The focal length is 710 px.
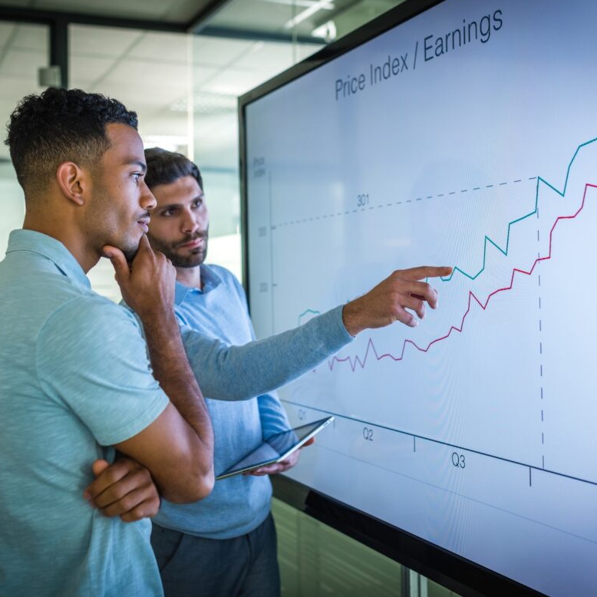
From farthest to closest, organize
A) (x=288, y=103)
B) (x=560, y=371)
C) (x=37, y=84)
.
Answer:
1. (x=37, y=84)
2. (x=288, y=103)
3. (x=560, y=371)

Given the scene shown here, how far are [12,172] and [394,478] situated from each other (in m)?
2.40

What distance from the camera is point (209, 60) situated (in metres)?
3.12

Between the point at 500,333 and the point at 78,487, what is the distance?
790 millimetres

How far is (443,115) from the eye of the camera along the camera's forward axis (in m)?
1.47

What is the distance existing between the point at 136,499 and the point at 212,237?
1.97m

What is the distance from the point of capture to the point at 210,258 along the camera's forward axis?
2.90 meters

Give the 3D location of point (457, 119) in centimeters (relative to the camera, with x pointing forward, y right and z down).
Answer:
(143, 32, -36)

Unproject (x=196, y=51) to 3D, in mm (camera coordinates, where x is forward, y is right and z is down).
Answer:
(3261, -464, -1126)

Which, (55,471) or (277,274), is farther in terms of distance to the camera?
(277,274)

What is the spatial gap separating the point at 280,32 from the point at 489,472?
5.85 ft

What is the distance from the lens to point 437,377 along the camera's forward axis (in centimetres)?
150

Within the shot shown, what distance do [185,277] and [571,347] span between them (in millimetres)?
1061

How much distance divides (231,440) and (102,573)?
750mm

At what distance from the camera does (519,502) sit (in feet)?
4.27

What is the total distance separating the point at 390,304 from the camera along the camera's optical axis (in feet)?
4.05

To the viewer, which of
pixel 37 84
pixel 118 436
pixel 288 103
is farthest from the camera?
pixel 37 84

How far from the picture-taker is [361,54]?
5.64ft

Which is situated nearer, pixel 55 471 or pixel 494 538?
pixel 55 471

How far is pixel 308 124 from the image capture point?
1.96 metres

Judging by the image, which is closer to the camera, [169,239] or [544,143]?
[544,143]

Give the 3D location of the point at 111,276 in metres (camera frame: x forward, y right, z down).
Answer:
(3.34, -0.87, -0.10)

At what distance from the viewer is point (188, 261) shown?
1889mm
